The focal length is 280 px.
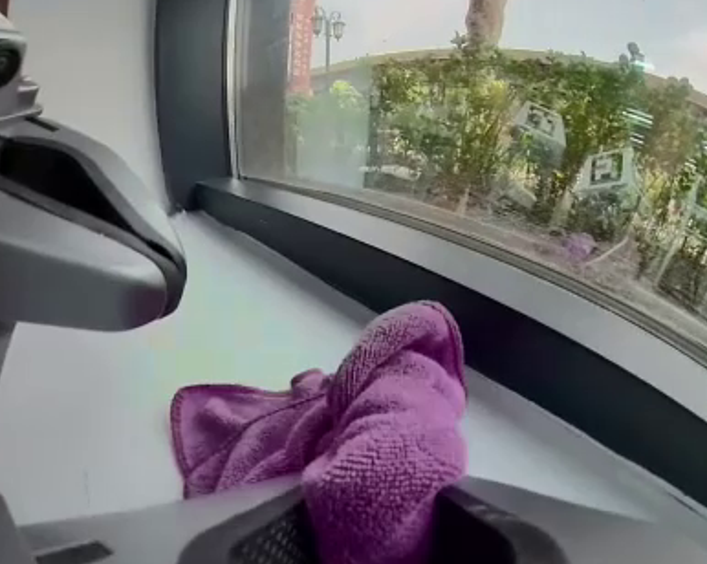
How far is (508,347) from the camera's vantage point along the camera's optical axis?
0.166 metres

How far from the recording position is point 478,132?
0.222m

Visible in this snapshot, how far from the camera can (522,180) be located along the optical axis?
0.205 metres

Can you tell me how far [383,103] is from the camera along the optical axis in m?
0.288

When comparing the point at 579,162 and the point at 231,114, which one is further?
the point at 231,114

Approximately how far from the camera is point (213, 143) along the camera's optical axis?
1.495ft

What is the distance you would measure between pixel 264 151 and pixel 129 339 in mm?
385

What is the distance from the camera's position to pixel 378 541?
0.055 metres

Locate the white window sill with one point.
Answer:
(191, 319)

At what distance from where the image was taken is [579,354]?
129mm

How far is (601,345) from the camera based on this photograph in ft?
0.415

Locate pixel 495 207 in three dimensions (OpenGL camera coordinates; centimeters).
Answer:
(12.4, 6.9, -22.9)

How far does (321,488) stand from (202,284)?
313 mm

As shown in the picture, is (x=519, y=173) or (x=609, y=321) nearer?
(x=609, y=321)

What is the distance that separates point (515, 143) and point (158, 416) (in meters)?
0.346

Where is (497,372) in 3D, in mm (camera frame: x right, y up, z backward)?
(103, -63, -175)

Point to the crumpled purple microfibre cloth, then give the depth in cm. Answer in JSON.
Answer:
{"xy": [385, 411], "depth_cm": 8.3}

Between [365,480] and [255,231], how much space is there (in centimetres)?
38.2

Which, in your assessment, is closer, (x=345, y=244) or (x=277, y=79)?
(x=345, y=244)
